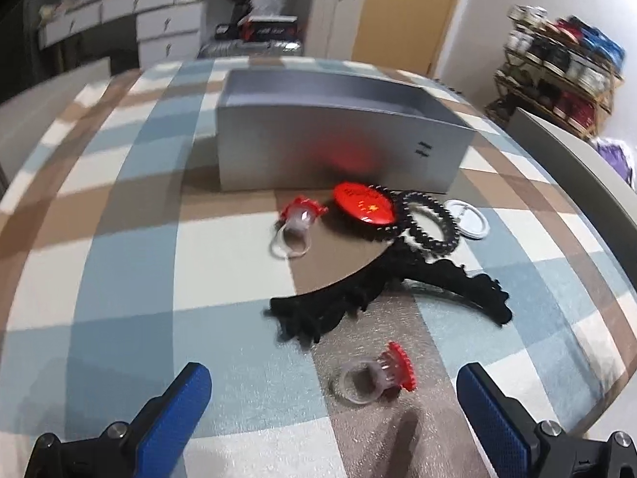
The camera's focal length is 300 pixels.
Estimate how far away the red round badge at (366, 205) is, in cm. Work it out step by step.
True size ~ 4.4 cm
Edges: (333, 189), (396, 219)
Apparent size = sqrt((396 - 333)**2 + (219 - 189)**2) = 70 px
Depth = focal length * true size / apparent size = 300 * 4.4 / 70 = 18.9 cm
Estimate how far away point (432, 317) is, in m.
0.158
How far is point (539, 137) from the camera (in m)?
0.385
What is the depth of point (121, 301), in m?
0.128
